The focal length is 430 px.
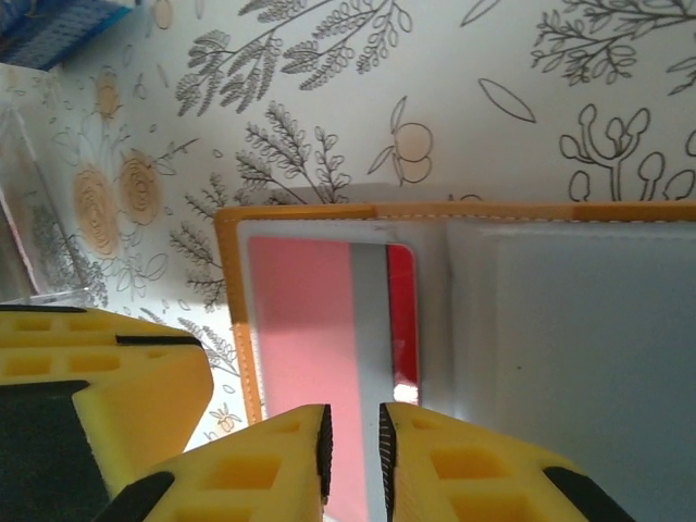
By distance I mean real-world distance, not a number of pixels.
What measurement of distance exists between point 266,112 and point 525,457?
0.340 ft

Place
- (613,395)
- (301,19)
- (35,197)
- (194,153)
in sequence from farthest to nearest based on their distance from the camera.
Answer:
(35,197) → (194,153) → (301,19) → (613,395)

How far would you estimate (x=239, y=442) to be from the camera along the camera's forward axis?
0.072m

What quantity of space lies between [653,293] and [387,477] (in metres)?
0.059

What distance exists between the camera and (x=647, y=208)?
0.073 metres

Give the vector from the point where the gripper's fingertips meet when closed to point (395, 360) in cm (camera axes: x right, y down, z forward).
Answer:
(0.9, -1.3, 0.3)

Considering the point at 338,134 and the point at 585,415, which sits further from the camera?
the point at 338,134

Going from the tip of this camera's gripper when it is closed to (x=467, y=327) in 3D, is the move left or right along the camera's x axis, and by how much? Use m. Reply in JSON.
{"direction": "right", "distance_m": 0.022}

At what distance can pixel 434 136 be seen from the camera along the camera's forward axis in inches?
3.68

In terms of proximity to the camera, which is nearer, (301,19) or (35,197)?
(301,19)

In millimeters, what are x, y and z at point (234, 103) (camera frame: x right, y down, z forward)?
(-35, -47, 126)

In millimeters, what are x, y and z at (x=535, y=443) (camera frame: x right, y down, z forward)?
(35, 35, 80)

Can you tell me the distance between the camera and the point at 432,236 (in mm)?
85

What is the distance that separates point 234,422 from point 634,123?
0.517 feet

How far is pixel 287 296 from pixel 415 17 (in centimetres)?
7.3

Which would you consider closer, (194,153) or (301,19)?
(301,19)

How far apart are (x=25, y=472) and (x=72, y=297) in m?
0.155

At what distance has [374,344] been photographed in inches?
3.88

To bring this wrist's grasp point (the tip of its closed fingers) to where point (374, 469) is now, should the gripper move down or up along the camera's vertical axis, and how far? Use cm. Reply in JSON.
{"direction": "down", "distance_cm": 1.9}

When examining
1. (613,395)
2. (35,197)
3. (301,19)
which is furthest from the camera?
(35,197)

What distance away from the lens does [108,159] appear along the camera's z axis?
6.88 inches

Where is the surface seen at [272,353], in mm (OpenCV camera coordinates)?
(-23, 27, 125)

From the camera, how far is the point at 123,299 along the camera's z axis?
19.4 cm

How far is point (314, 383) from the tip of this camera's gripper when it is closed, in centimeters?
2.5

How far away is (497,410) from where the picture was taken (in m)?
0.083

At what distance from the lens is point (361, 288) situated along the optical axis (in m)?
0.097

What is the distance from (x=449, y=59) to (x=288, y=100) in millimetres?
46
